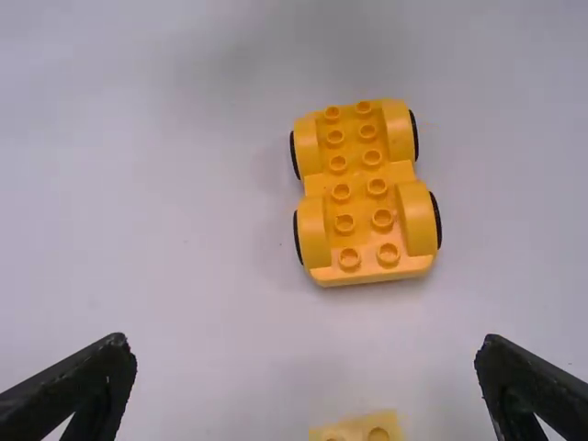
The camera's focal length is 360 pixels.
Estimate where the wheel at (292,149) is relative to the camera in 3D, returning x, y, z in mm with axes x forward, y right, z down.
Answer:
(181, -5, -38)
